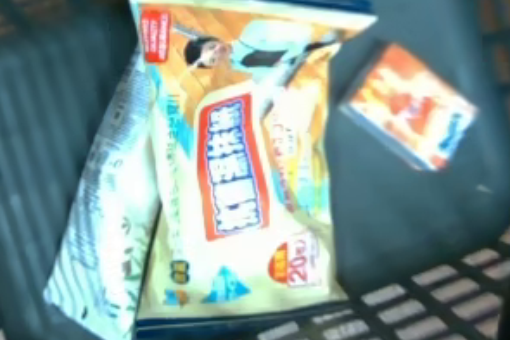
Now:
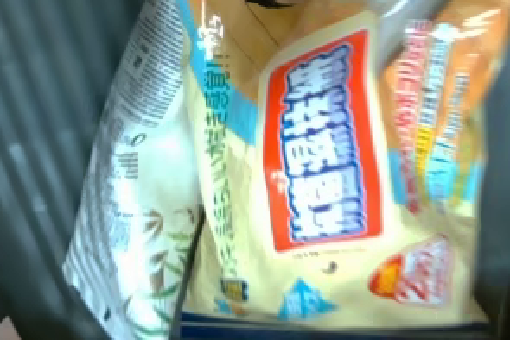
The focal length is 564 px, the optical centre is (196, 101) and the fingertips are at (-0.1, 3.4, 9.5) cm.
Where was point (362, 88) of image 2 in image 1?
[252, 128]
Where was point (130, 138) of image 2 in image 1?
[112, 163]
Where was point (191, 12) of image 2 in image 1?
[157, 72]
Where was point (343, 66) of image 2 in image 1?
[239, 114]
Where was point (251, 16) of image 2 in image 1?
[190, 73]
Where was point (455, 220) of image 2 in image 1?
[318, 223]
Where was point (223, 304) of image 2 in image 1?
[171, 293]
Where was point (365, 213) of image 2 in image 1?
[260, 210]
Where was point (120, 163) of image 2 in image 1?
[105, 179]
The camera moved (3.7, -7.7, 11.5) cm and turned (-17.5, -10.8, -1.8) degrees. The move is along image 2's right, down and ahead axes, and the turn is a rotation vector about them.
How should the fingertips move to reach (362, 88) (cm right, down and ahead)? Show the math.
Same point in image 1: (252, 128)
Lens distortion: small
Corrected for the turn = (252, 128) rotated by (17.5, 10.8, 1.8) degrees = (369, -47)
Disparity in y = -47 - 88 = -135 px
Pixels from centre = -47 - 101 = -148 px
Depth = (focal length × move down - pixels from centre × move ahead) / disparity = (564 × (-7.7) - (-148) × 11.5) / (-135) = (-4342.8 - (-1702)) / (-135) = -2640.8 / (-135) = 19.6 cm
Right of the camera = (x - centre x) × depth / focal length = (362 - 196) × 19.6 / 564 = 5.8 cm
Down from the camera = (y - centre y) × depth / focal length = (88 - 101) × 19.6 / 564 = -0.5 cm
Offset = (right, down, depth) - fingertips = (5.8, -0.5, 19.6) - (-0.1, 3.4, 9.5) = (5.9, -3.9, 10.1) cm
Between the fingers? no
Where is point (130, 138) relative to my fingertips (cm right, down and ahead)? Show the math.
Same point in image 1: (112, 163)
Lens distortion: small
Corrected for the turn = (112, 163) rotated by (17.5, 10.8, 1.8) degrees = (220, -12)
Disparity in y = -12 - 138 = -150 px
Pixels from centre = -12 - 101 = -113 px
Depth = (focal length × move down - pixels from centre × move ahead) / disparity = (564 × (-7.7) - (-113) × 11.5) / (-150) = (-4342.8 - (-1299.5)) / (-150) = -3043.3 / (-150) = 20.3 cm
Right of the camera = (x - centre x) × depth / focal length = (130 - 196) × 20.3 / 564 = -2.4 cm
Down from the camera = (y - centre y) × depth / focal length = (138 - 101) × 20.3 / 564 = 1.3 cm
Offset = (right, down, depth) - fingertips = (-2.4, 1.3, 20.3) - (-0.1, 3.4, 9.5) = (-2.3, -2.1, 10.8) cm
Between the fingers? no
